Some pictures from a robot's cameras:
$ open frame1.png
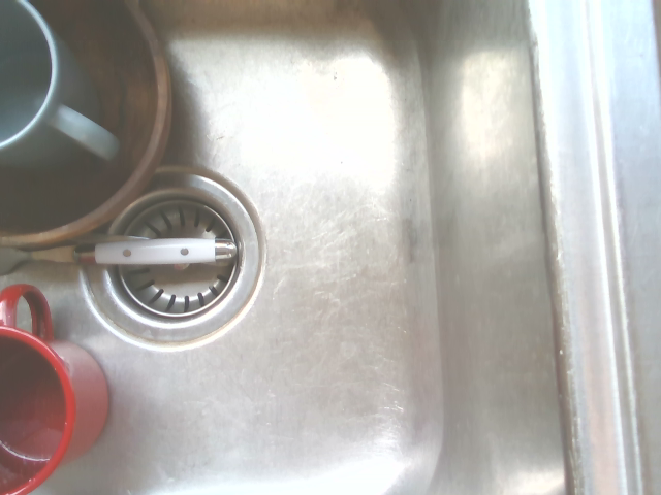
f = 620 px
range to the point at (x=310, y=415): 40 cm
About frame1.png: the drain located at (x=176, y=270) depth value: 41 cm
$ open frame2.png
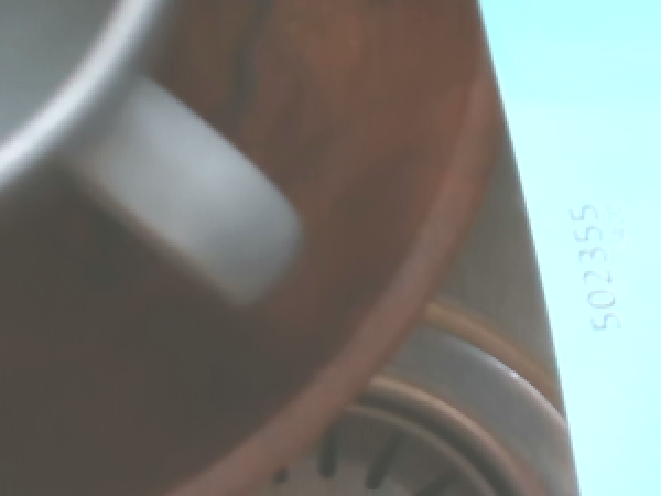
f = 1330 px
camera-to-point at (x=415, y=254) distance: 18 cm
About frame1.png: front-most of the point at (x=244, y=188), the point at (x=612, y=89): the point at (x=612, y=89)
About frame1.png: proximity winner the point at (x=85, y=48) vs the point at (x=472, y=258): the point at (x=472, y=258)
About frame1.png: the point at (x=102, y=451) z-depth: 40 cm
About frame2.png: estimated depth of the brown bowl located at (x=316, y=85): 21 cm
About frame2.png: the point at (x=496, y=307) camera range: 23 cm
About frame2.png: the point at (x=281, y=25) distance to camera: 22 cm
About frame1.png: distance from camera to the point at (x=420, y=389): 40 cm
